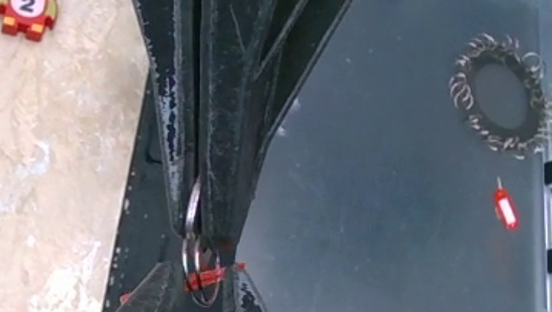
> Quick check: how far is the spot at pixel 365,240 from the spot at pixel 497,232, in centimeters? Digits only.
18.5
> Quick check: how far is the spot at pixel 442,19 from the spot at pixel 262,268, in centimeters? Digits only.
41.3
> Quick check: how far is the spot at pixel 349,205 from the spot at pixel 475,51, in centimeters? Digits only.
29.5
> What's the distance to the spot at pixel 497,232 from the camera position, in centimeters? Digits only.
78.2
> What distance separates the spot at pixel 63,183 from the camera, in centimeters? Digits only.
57.9
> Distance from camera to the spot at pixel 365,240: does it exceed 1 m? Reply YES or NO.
NO.
